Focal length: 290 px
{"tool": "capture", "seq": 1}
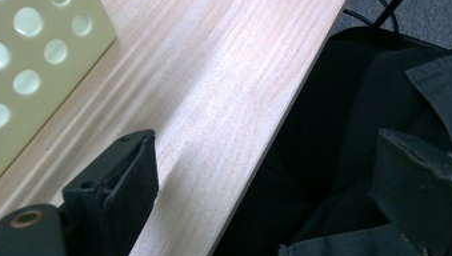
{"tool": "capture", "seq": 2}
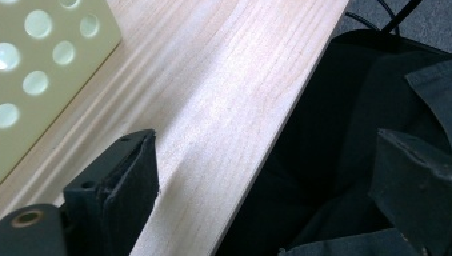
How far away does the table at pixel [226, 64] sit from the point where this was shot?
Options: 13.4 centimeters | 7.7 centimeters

13.4 centimeters

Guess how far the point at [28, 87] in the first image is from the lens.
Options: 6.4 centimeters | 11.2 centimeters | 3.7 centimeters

11.2 centimeters

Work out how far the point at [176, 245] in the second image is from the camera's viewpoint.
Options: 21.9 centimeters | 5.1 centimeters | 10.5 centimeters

10.5 centimeters

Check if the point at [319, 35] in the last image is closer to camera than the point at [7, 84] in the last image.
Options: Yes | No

No

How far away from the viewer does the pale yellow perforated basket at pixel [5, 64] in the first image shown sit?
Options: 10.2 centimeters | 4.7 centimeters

10.2 centimeters

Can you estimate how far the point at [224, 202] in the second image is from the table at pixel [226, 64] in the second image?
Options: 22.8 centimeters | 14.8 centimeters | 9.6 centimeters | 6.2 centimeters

6.2 centimeters

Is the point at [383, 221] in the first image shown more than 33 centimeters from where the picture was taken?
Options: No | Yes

No

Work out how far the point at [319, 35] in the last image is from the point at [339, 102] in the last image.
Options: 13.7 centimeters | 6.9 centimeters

13.7 centimeters

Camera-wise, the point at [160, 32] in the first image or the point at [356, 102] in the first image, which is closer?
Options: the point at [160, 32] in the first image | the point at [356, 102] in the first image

the point at [160, 32] in the first image

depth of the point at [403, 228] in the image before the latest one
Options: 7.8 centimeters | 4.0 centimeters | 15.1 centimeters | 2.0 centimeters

7.8 centimeters

